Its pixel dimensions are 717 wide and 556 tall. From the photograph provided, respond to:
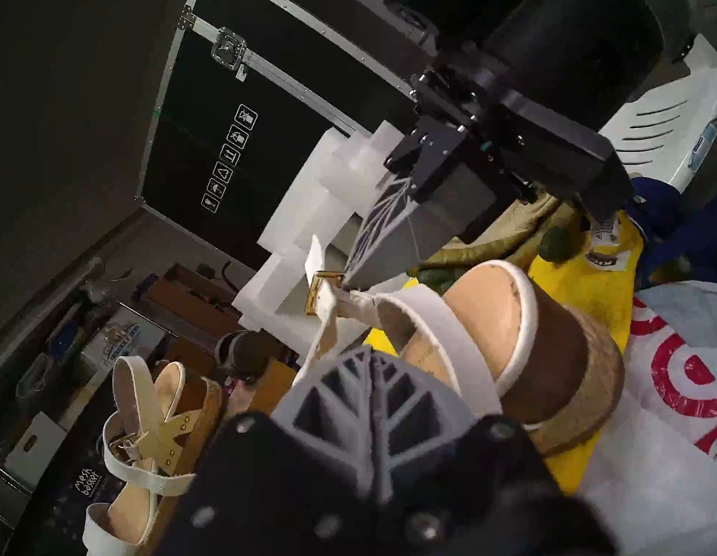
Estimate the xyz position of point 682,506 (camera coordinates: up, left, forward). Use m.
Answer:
(-0.077, -0.105, 0.088)

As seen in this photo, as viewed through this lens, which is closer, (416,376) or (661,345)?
(416,376)

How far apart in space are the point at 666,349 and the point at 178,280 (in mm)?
3308

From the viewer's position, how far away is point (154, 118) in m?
1.23

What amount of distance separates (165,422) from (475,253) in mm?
311

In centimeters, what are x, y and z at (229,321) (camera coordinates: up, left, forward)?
(-35.8, 106.1, 291.4)

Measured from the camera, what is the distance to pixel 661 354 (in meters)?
0.13

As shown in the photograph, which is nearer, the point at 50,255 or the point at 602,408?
the point at 602,408

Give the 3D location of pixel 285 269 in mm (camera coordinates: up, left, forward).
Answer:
(27, 227, 1106)

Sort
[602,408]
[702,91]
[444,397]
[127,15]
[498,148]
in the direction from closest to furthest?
[444,397], [602,408], [498,148], [702,91], [127,15]

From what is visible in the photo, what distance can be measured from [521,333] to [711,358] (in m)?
0.10

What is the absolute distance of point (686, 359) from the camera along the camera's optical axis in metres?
0.12

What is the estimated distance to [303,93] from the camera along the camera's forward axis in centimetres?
105.6

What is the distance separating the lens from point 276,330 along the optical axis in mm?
1254

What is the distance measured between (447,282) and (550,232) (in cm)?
8.2

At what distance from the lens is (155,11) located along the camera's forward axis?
2.38 meters

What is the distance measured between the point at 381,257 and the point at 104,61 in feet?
10.96

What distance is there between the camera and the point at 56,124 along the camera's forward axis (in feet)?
7.50

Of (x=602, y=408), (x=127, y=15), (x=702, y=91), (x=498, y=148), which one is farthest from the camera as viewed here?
(x=127, y=15)

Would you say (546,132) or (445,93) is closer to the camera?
(546,132)

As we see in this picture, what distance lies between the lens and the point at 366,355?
4.63 inches

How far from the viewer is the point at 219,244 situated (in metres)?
1.57

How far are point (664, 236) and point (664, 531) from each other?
0.587 ft
